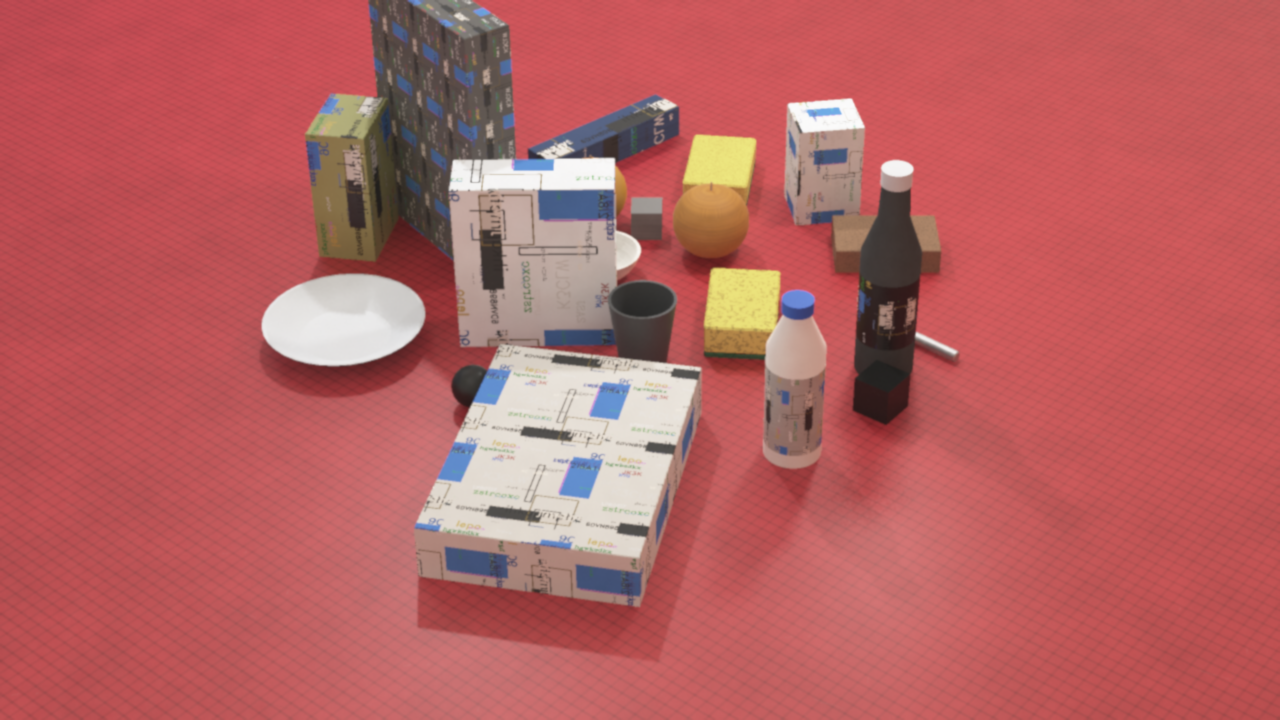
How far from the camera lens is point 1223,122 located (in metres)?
2.514

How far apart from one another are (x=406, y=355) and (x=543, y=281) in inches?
6.49

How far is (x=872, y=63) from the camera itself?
2.648 meters

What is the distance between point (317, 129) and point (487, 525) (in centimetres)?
58.5

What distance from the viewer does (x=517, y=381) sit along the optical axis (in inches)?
78.62

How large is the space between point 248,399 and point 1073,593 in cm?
82.8

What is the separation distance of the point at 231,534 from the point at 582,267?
0.445 m

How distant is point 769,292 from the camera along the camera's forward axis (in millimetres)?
2153

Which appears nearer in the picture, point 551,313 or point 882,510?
point 882,510

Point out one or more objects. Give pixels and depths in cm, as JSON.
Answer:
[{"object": "box", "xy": [534, 251], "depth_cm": 207.7}]

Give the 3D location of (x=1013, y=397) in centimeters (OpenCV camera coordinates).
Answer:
(37.1, 3.7, 206.4)

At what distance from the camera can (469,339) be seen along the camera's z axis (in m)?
2.139

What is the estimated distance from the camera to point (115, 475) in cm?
197.7

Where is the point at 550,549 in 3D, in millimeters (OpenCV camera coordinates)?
(-78, 164, 1801)

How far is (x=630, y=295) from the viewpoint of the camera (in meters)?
2.107

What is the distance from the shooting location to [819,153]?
7.480 feet

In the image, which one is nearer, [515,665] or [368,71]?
[515,665]

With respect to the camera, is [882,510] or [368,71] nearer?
[882,510]
